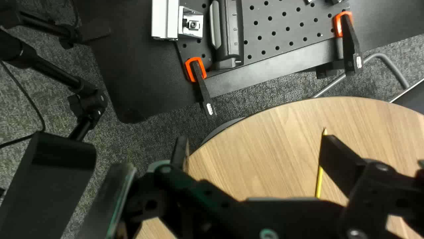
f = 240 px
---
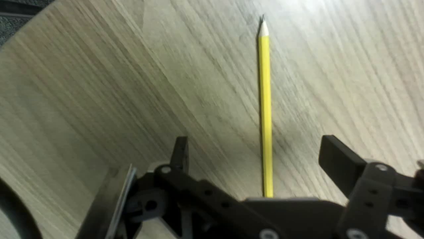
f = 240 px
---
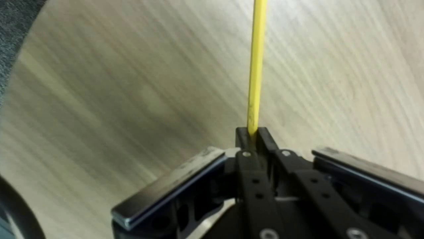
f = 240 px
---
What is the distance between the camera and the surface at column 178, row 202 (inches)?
3.7 inches
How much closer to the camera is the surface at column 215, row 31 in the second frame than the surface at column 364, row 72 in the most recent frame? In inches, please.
3.8 inches
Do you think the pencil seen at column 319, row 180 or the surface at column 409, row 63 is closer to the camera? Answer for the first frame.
the pencil seen at column 319, row 180
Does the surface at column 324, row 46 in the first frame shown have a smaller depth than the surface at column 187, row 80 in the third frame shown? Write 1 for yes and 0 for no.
0
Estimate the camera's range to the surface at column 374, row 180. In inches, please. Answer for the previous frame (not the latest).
4.0 inches
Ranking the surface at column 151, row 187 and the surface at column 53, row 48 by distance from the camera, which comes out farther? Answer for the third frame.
the surface at column 53, row 48
